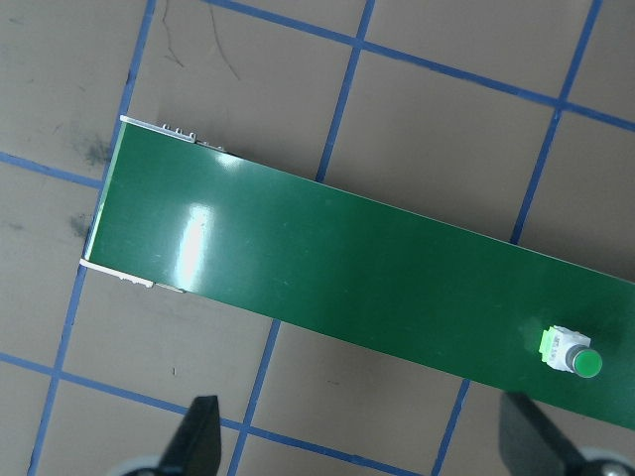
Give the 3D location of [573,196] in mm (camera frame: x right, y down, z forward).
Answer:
(295, -45, 539)

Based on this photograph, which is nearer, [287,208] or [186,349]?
[287,208]

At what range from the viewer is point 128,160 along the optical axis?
47.1 centimetres

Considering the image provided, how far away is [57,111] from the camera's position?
53.7 centimetres

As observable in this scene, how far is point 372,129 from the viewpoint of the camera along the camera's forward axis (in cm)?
53.5

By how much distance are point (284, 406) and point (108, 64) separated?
45.6 cm

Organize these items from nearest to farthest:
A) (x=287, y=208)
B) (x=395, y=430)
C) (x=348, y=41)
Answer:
(x=287, y=208) < (x=348, y=41) < (x=395, y=430)

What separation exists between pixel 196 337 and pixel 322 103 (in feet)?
1.041

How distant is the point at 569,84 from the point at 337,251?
33.4 centimetres

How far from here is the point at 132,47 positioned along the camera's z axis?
531 millimetres

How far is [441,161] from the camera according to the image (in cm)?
53.7

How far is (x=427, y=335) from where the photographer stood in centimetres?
48.1

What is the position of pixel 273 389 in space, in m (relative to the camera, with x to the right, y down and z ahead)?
(-0.061, 0.188, 0.560)

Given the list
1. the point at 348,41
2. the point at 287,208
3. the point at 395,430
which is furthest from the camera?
the point at 395,430

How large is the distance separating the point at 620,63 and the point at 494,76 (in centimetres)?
14.6

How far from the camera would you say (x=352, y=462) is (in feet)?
1.857

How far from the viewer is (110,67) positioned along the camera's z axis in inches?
20.97

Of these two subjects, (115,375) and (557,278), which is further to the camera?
(115,375)

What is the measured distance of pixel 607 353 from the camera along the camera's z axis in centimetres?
48.2

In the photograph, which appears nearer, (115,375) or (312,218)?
(312,218)

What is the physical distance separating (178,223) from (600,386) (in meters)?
0.478

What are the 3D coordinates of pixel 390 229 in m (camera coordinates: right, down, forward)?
(0.069, -0.006, 0.473)

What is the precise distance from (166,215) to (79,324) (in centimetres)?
20.2
